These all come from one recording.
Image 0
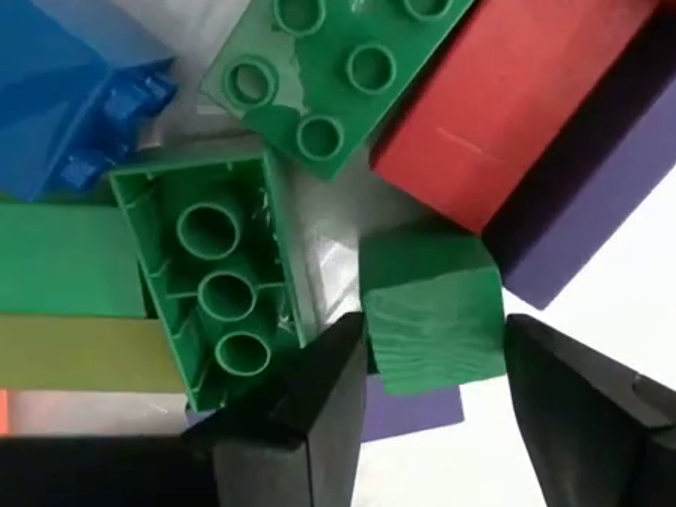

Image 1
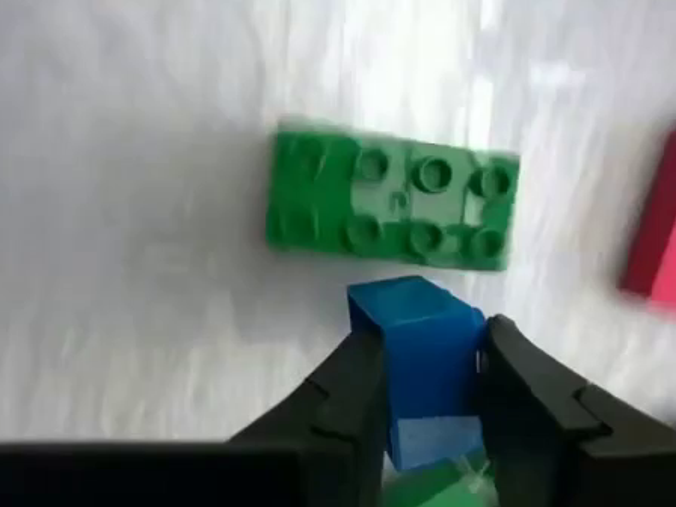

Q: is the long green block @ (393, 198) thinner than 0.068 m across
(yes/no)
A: yes
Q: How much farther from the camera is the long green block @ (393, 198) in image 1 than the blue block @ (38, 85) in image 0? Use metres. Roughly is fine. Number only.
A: 0.04
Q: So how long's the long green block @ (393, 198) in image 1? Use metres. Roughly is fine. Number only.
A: 0.06
